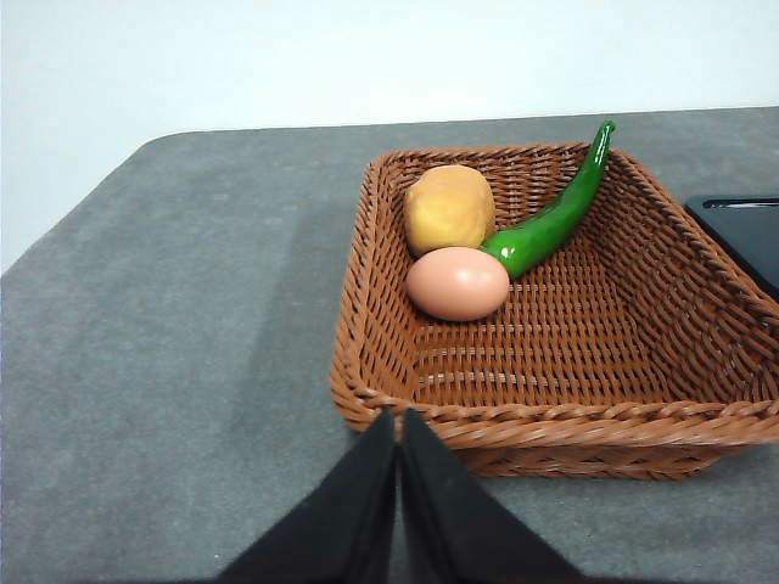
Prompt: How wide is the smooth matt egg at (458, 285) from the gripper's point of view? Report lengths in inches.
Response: approx. 2.3 inches

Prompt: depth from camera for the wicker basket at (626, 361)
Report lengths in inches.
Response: approx. 11.8 inches

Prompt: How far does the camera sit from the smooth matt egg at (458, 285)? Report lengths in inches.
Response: approx. 12.1 inches

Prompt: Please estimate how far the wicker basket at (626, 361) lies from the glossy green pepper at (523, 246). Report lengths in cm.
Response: approx. 9.6 centimeters

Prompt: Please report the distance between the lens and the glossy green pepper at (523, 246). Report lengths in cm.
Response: approx. 35.4 centimeters

